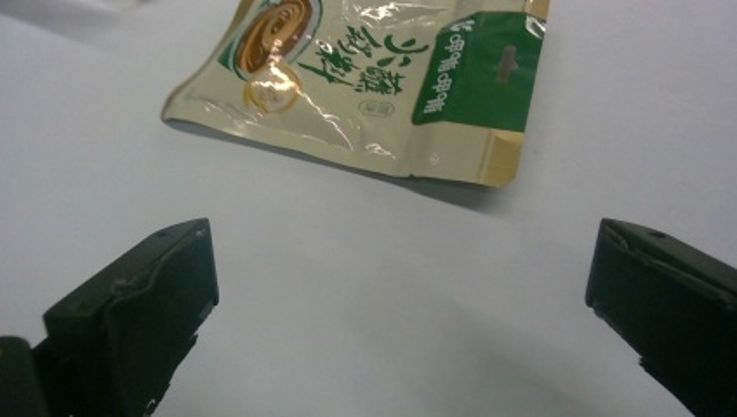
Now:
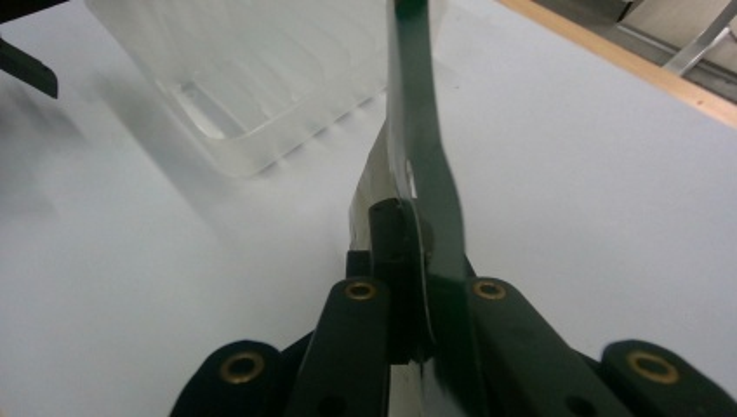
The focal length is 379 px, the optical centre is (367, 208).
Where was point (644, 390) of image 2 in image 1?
on the gripper
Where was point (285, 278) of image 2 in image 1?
[186, 58]
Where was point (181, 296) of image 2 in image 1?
[78, 100]
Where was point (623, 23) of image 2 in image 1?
out of view
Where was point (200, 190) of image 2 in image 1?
[82, 28]
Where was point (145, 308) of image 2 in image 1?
[39, 119]
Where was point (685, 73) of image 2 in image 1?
out of view
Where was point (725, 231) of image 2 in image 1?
out of view
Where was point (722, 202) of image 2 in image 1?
out of view
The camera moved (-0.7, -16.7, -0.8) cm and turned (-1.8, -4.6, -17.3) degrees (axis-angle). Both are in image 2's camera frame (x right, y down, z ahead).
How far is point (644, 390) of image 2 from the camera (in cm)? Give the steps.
In image 1: it moves with the camera, so can't triangulate
Estimated depth: about 5.2 cm
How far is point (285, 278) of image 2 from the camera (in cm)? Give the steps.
In image 1: (186, 58)
Lens distortion: small
Without the rotation = (186, 58) rotated by (1.8, 4.6, 17.3) degrees = (272, 7)
Disparity in y = 7 - 278 = -271 px
Pixels from centre = 7 - 208 = -201 px
Depth = (focal length * move down - pixels from centre * move ahead) / disparity = (379 * (-16.7) - (-201) * (-0.8)) / (-271) = (-6329.3 - 160.8) / (-271) = -6490.1 / (-271) = 23.9 cm
